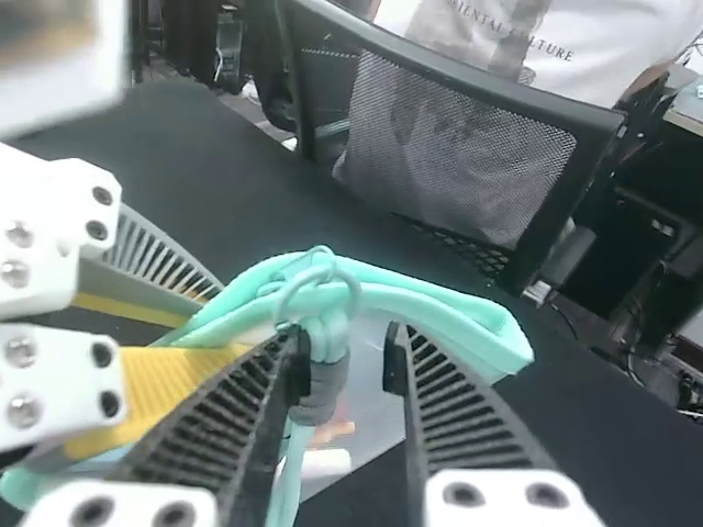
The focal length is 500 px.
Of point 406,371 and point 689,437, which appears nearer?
point 406,371

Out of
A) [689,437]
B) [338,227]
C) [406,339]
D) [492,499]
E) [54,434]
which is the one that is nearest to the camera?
[492,499]

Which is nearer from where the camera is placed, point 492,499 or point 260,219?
point 492,499

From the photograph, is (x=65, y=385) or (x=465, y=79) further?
(x=465, y=79)

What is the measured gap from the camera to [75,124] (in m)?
0.548

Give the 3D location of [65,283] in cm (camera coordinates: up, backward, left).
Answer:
(-0.6, -10.9, 6.1)

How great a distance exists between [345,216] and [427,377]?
42.5 centimetres

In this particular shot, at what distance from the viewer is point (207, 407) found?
0.315ft

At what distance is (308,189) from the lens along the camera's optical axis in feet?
1.794

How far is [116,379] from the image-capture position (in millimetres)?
113

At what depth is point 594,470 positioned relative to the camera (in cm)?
36.1

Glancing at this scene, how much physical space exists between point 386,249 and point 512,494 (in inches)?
16.76

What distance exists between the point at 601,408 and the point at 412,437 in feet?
1.237

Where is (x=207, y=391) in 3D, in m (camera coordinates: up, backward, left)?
(-0.027, -0.101, 0.028)

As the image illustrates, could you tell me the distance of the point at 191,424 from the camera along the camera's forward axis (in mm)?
92

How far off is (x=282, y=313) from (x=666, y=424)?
405 millimetres

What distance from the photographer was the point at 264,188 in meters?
0.533

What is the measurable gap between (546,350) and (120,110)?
0.531 meters

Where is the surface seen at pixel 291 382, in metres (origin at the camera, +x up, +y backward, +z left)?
(-0.030, -0.118, 0.013)

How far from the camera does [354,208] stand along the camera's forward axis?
539 millimetres

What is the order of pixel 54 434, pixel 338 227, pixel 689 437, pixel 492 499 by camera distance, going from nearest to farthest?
pixel 492 499, pixel 54 434, pixel 689 437, pixel 338 227

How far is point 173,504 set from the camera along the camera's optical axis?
0.073 m

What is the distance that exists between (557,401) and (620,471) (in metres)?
0.063
